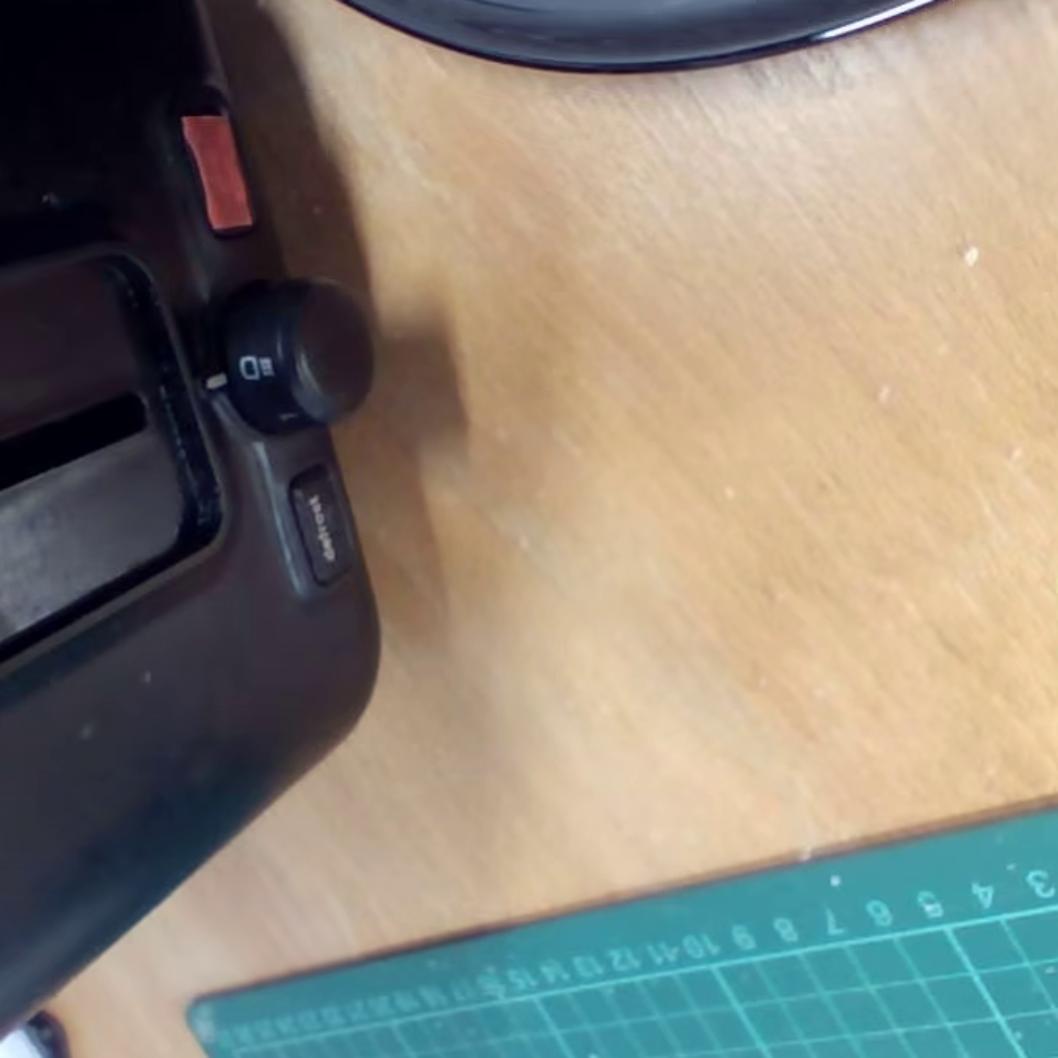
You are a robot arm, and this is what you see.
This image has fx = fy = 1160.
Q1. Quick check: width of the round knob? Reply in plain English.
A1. 3.8 cm, roughly.

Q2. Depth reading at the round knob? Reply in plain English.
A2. Its depth is about 27.4 cm.

